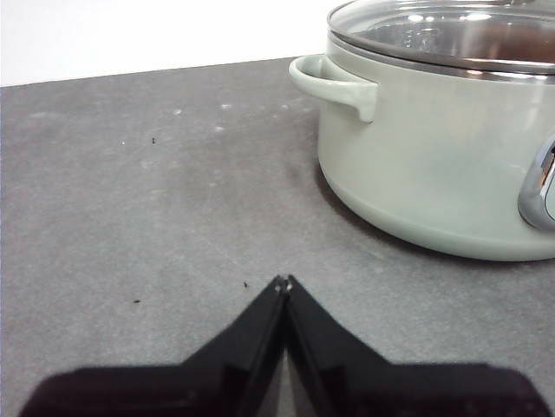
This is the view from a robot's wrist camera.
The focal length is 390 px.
From where the picture was taken, point (x=417, y=131) is about 23 centimeters away.
The camera is separated from point (x=278, y=99) by 55 centimeters.
In camera coordinates, point (x=98, y=307) has a depth of 26 centimeters.
Looking at point (x=439, y=225) and point (x=264, y=215), the camera sits closer to point (x=439, y=225).
Measured from the camera, point (x=468, y=285) is 26 centimeters away.
